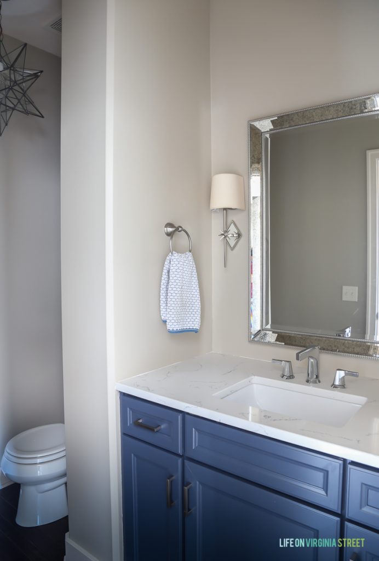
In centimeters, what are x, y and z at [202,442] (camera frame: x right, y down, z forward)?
(4, 55, 140)

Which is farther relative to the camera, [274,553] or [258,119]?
[258,119]

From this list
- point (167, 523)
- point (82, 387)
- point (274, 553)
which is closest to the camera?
point (274, 553)

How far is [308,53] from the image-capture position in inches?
69.4

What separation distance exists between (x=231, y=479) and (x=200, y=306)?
0.82m

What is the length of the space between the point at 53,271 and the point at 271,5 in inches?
75.3

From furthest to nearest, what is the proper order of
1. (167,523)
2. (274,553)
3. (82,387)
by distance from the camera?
(82,387) > (167,523) > (274,553)

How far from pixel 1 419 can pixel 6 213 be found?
1.21m

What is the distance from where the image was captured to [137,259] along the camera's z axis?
1730 millimetres

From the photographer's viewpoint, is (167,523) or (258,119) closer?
(167,523)

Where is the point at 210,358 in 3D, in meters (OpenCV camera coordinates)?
(0.10, 0.39, 2.05)

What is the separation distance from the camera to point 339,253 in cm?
170

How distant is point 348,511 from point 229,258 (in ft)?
4.08

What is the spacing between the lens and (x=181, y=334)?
198 centimetres

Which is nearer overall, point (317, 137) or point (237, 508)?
point (237, 508)

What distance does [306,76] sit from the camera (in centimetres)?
177

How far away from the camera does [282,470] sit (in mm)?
1201

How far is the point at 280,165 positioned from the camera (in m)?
1.86

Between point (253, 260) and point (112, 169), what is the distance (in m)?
0.78

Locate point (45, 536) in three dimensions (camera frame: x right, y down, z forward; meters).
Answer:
(-0.72, 1.28, 2.07)

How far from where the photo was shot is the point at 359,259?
5.42 feet

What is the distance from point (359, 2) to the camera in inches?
63.7

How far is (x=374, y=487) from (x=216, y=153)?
162 cm
